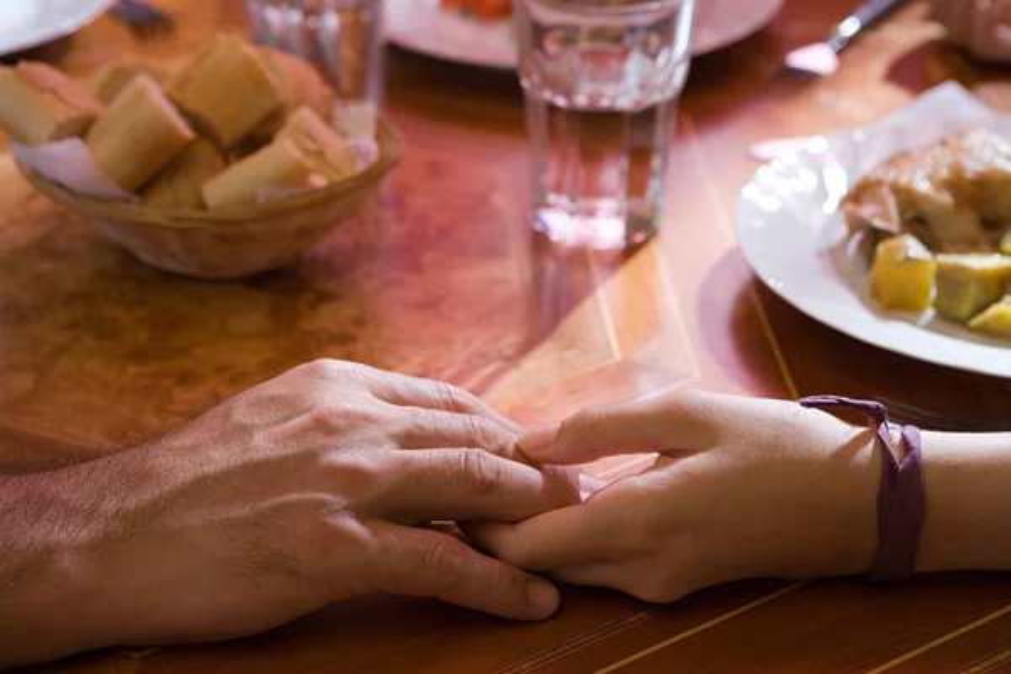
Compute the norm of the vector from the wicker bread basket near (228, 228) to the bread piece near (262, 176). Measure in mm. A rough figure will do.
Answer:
32mm.
